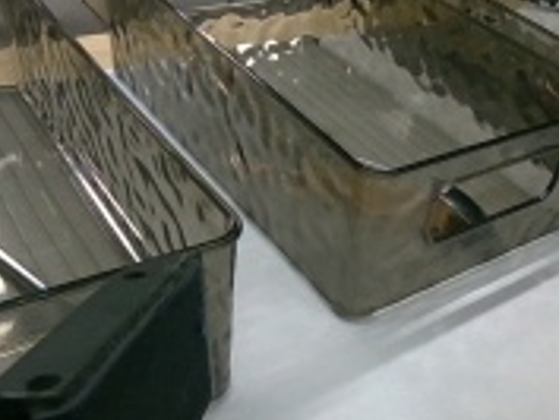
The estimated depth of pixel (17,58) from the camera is 41.3 cm.
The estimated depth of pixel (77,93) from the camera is 33.1 cm.
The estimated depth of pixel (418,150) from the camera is 40.0 cm.
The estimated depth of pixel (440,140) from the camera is 40.9 cm.
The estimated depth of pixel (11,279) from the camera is 30.0 cm.
